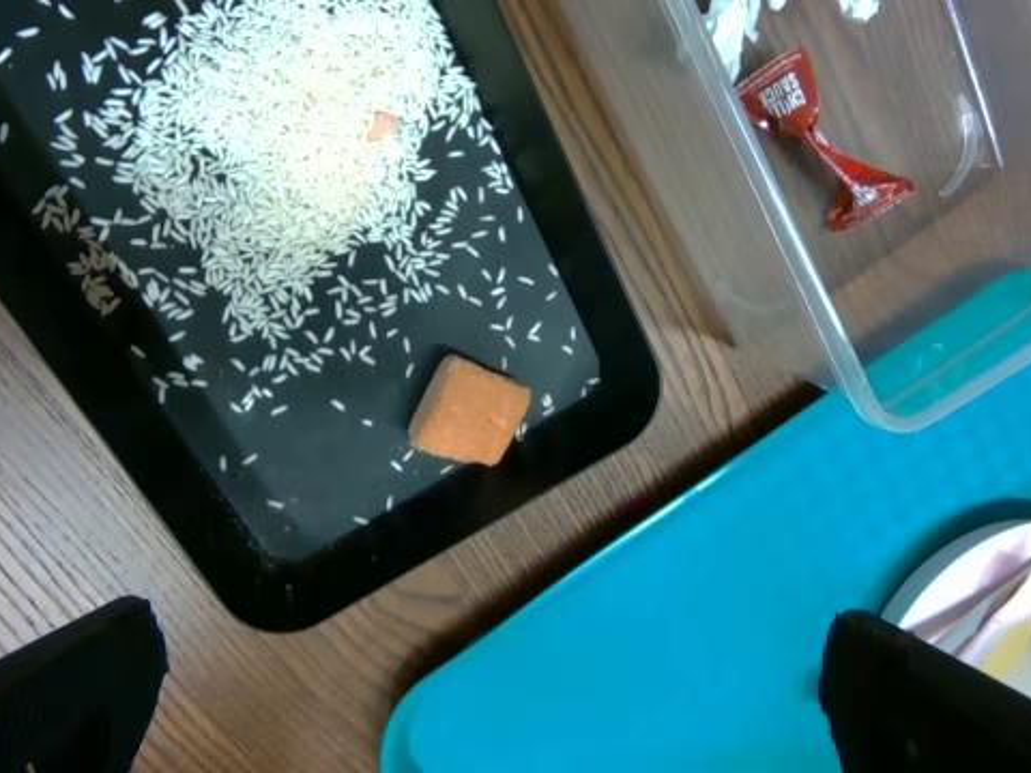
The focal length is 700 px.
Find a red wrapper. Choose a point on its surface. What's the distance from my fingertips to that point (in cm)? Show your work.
Where the fingertips would meet: at (487, 635), depth ≈ 9.5 cm
Red wrapper: at (780, 97), depth ≈ 28.0 cm
Forward = object depth - fingertip depth = 28.0 - 9.5 = 18.5 cm
Right of the fingertips ≈ 11.6 cm
Down from the fingertips ≈ -15.1 cm
Distance = sqrt(forward^2 + right^2 + down^2) = sqrt(18.5^2 + 11.6^2 + (-15.1)^2) = 26.5 cm
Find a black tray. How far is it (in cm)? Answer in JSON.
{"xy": [303, 524], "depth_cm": 29.3}
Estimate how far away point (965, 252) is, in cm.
33.8
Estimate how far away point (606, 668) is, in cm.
34.1
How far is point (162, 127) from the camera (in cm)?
25.0
